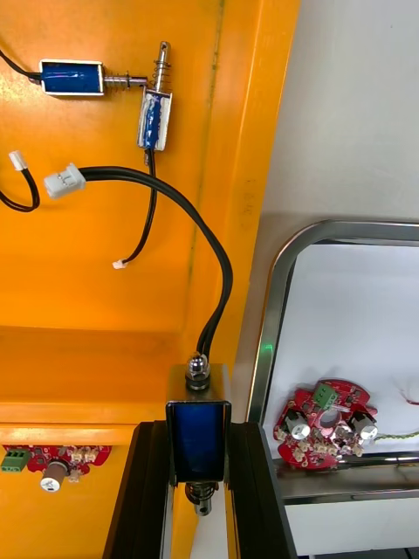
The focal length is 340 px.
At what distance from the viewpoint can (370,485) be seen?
311 millimetres

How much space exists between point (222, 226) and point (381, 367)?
0.216 meters

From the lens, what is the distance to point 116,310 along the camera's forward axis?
238mm

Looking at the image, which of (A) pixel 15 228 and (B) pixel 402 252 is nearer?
(A) pixel 15 228

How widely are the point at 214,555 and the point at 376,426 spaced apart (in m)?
0.239

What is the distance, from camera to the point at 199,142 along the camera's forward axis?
7.95 inches

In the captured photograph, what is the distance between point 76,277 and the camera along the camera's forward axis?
0.225 m

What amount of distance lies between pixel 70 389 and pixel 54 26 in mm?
192

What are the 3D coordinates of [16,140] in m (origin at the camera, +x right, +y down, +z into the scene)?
(-0.103, -0.073, 0.190)

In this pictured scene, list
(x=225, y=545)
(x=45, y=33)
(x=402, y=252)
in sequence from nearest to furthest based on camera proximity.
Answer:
(x=45, y=33), (x=402, y=252), (x=225, y=545)

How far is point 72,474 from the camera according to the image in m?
0.275

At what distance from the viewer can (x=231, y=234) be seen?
0.157 m

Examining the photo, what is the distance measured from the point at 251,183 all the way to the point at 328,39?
0.112 meters

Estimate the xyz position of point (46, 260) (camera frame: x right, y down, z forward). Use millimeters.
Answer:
(-99, -7, 219)

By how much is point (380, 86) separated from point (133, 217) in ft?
0.550

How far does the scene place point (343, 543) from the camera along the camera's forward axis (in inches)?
15.46

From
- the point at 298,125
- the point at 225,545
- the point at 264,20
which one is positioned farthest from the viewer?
the point at 225,545

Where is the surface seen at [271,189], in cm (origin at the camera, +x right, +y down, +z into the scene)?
(4.5, -5.2, 21.9)

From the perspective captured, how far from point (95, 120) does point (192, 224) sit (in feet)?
0.269

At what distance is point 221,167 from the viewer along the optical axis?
16.7cm

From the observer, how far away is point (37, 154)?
0.194 meters

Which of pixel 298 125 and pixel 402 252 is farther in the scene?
pixel 402 252

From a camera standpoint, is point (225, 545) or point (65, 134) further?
point (225, 545)
